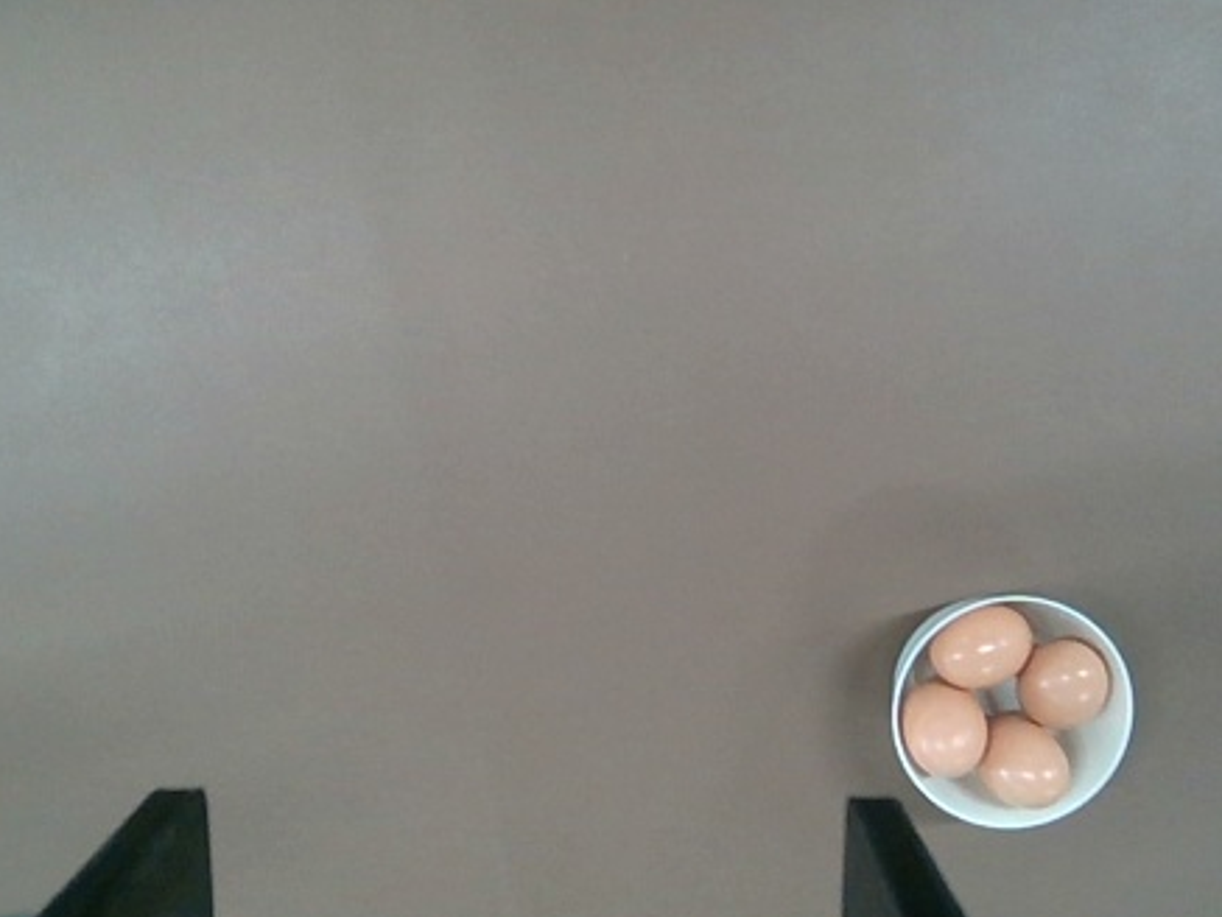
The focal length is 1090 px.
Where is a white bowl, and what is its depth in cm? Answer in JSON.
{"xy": [1094, 745], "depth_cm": 54.3}
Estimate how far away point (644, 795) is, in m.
0.59
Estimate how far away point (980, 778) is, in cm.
53.9
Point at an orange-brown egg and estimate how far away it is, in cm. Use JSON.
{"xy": [940, 717], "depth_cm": 53.1}
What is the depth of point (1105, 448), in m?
0.56
